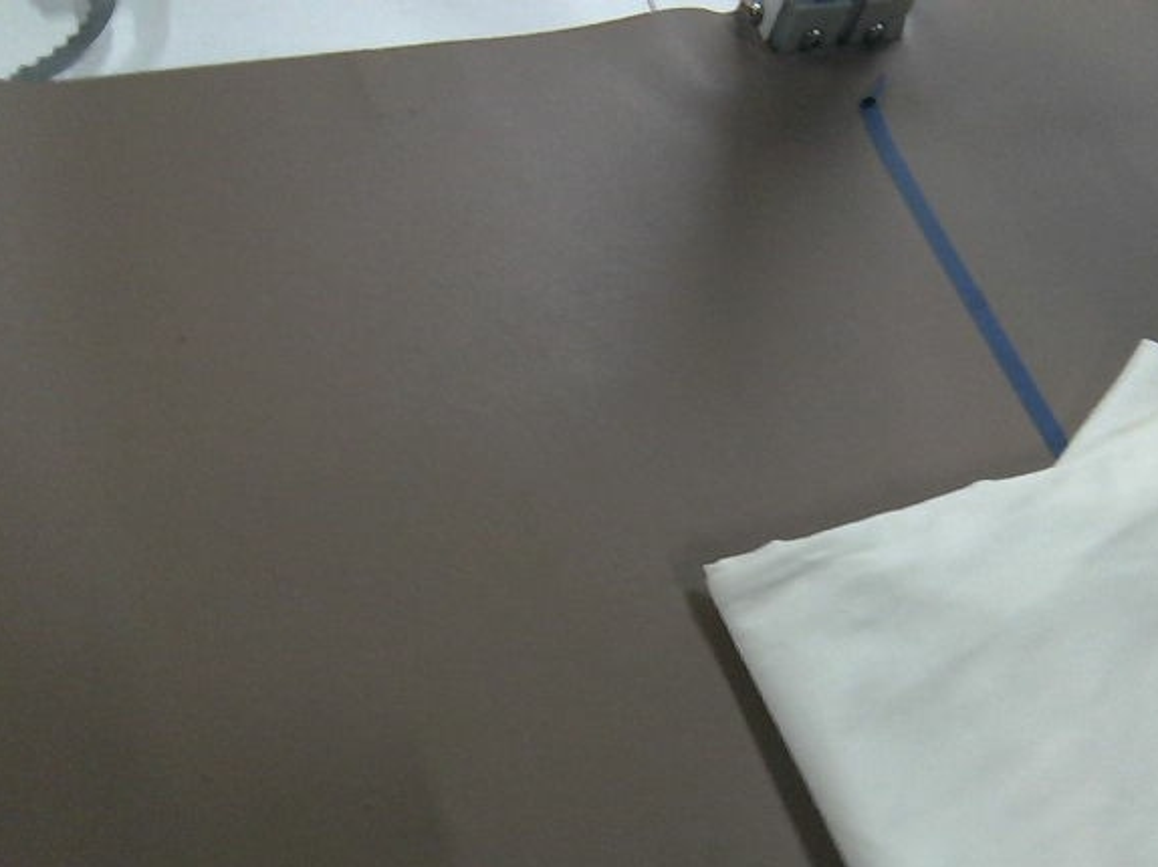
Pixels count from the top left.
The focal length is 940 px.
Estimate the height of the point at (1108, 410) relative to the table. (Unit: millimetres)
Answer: 0 mm.
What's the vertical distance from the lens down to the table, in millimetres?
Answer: 258 mm.
